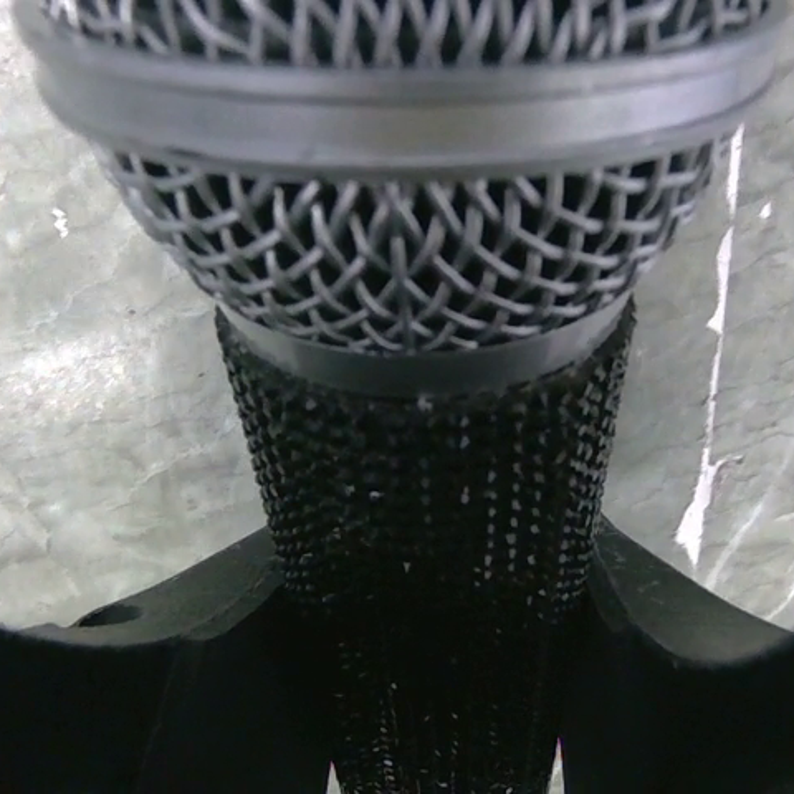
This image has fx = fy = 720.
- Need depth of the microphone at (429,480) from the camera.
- Around 7.2cm
